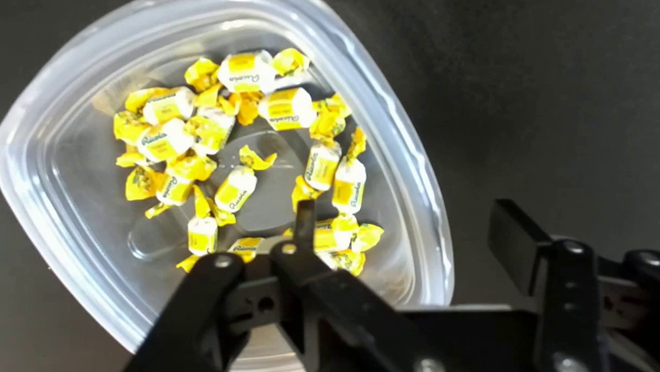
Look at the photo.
> Need the farther of point (575, 75) and point (510, 267) from the camera.
Point (575, 75)
> So how far away from us is point (475, 222) in this picture (mm)? No need to be exact.
About 216 millimeters
> Is point (650, 107) more distant from the camera than 100 millimeters? Answer yes or no.
Yes
> the depth at point (523, 128) (mm)? No need to be exact.
About 192 millimeters
> Distance from camera to point (110, 287): does it exceed 400 millimeters? Answer yes or no.
No
> how far away is point (534, 101) from the camera in this shot
In mm, please. No need to be exact.
About 186 millimeters
